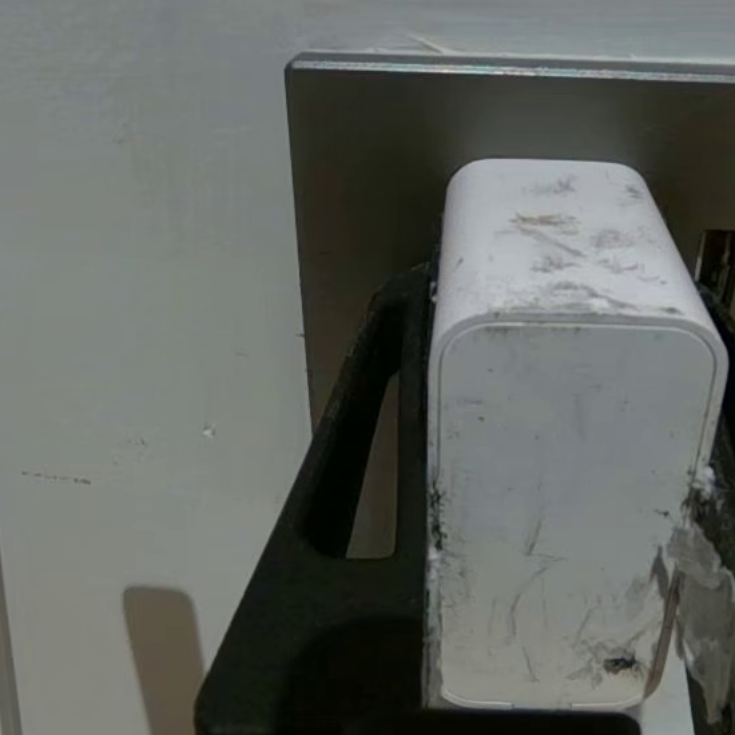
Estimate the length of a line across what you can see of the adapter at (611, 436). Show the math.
Real span: about 3.0 cm
Edge pixels: (428, 431), (714, 440)
Apparent span = sqrt((714 - 428)^2 + (440 - 431)^2) = 286 px
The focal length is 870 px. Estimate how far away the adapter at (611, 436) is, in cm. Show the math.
Distance from the camera = focal length * real span / apparent span = 870 * 3.0 / 286 = 9.1 cm
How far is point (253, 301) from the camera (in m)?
0.14
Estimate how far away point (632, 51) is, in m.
0.12
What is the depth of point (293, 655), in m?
0.07
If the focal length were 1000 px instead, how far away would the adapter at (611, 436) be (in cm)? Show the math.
Distance from the camera = focal length * real span / apparent span = 1000 * 3.0 / 286 = 10.5 cm
